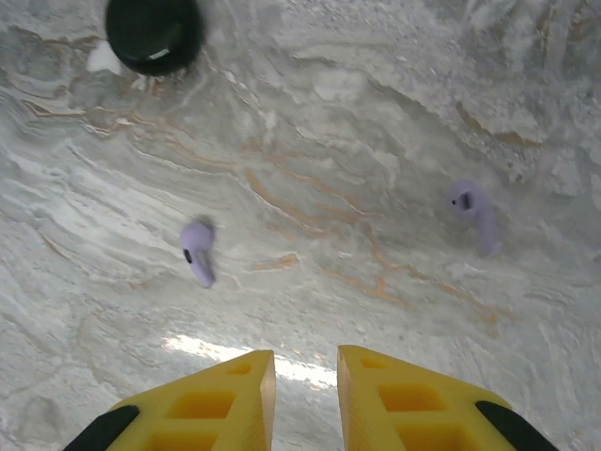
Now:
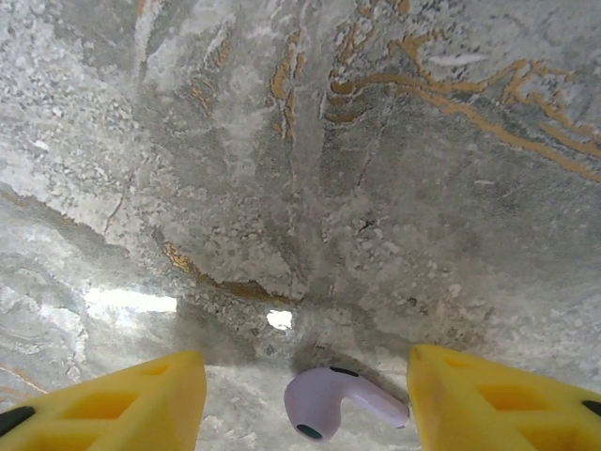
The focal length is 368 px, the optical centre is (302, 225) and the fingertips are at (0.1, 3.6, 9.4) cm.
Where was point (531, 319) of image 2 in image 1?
out of view
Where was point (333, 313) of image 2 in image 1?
[563, 151]
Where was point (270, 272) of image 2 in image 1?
[525, 126]
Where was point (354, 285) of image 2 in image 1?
[578, 133]
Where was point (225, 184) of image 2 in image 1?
[504, 76]
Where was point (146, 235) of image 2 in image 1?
[452, 106]
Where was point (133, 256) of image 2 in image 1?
[442, 118]
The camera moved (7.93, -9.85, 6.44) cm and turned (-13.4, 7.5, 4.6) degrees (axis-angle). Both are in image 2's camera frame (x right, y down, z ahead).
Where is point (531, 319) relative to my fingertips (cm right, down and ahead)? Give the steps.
In image 1: out of view, so can't triangulate
Depth ≈ 8.8 cm
Right of the camera = (x - centre x) · depth / focal length = (531 - 302) · 8.8 / 368 = 5.5 cm
Down from the camera = (y - centre y) · depth / focal length = (319 - 225) · 8.8 / 368 = 2.2 cm
Offset = (right, down, depth) - fingertips = (5.5, 2.2, 8.8) - (0.1, 3.6, 9.4) = (5.4, -1.4, -0.6) cm
Between the fingers? no
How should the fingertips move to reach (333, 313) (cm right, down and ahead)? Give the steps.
In image 1: (563, 151)
Lens distortion: small
Corrected for the turn = (563, 151) rotated by (13.4, -7.5, -4.6) degrees = (504, 46)
Shift in y = 46 - 313 = -267 px
Pixels from centre = 46 - 225 = -179 px
Depth = (focal length · move down - pixels from centre · move ahead) / shift = (368 · (-9.85) - (-179) · 6.44) / (-267) = (-3624.8 - (-1152.76)) / (-267) = -2472.04 / (-267) = 9.3 cm
Right of the camera = (x - centre x) · depth / focal length = (333 - 302) · 9.3 / 368 = 0.8 cm
Down from the camera = (y - centre y) · depth / focal length = (313 - 225) · 9.3 / 368 = 2.2 cm
Offset = (right, down, depth) - fingertips = (0.8, 2.2, 9.3) - (0.1, 3.6, 9.4) = (0.7, -1.4, -0.1) cm
Between the fingers? maybe
